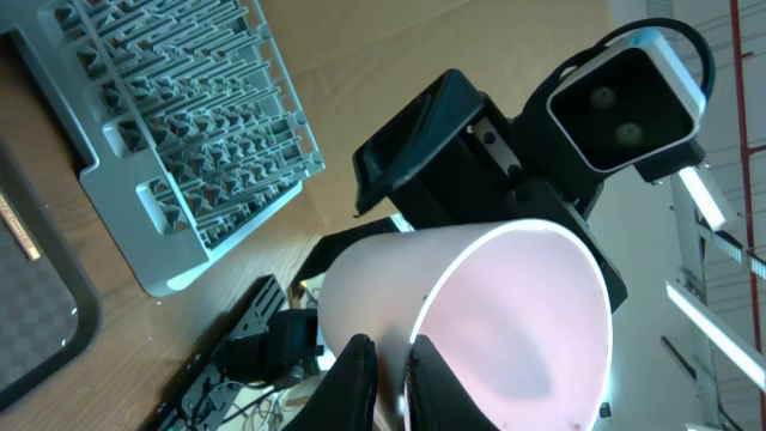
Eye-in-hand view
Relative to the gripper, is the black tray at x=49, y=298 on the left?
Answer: Yes
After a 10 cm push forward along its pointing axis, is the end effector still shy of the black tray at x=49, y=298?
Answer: Yes
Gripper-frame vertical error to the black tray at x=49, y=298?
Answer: 15.9 cm down
